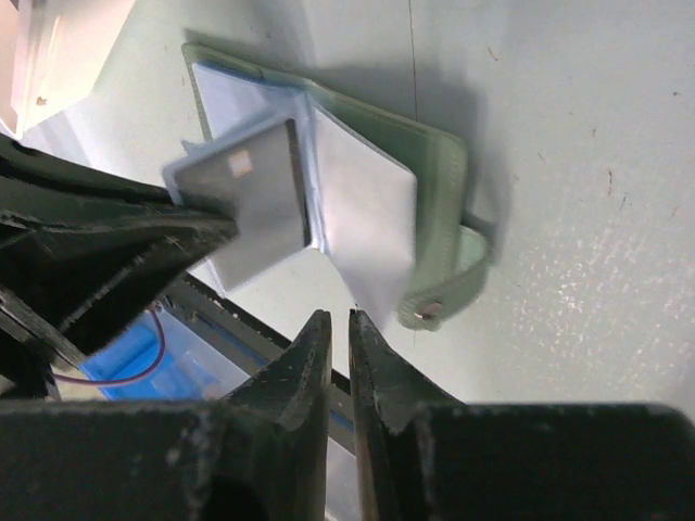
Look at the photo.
Which is nearer to the camera, would you say: point (32, 333) or point (23, 221)?
Point (23, 221) is nearer the lens.

From where the camera sits, does point (592, 101) lie nearer than point (418, 61)?
yes

Of the two, point (583, 337) and point (500, 392), which is closest to the camera?
Point (583, 337) is closest.

Depth estimate for point (165, 322), please. A rough figure will do.
The camera is 0.66m from point (165, 322).

How far is it from point (165, 322) over to point (583, 337)? A rough figure will do.
Looks like 0.59m.

If you stretched a string from point (592, 101) straight to point (23, 221), how long would it be? A rough figure will do.
About 0.16m.

Find the distance between point (418, 61) and point (500, 392). A rough figure will do.
Roughly 0.17m in a straight line.

